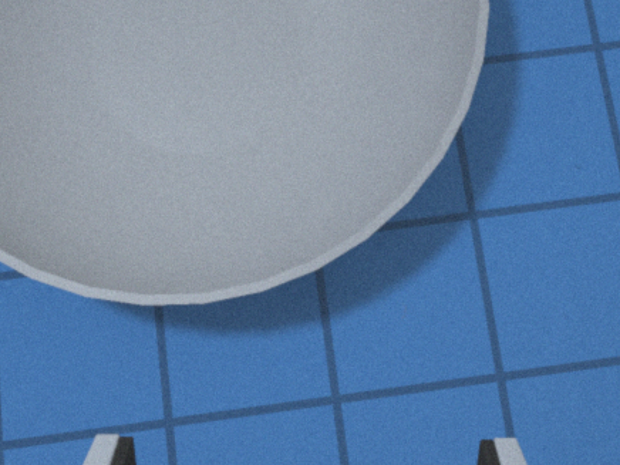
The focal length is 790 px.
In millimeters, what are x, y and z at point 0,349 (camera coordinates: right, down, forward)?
(-109, 41, 283)

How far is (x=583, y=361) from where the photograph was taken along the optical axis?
28.1cm

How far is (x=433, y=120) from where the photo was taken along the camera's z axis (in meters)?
0.258

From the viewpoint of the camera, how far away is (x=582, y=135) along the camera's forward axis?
0.965 ft

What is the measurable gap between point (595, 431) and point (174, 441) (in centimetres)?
14.7

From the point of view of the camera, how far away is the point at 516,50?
0.984ft

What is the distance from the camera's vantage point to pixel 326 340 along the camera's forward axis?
282 mm

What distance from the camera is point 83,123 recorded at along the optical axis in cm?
29.1

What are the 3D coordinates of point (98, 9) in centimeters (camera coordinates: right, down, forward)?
(-8.0, -8.5, 29.9)

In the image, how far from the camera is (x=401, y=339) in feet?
0.926

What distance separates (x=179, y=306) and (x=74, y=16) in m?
0.117

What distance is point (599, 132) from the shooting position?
294mm
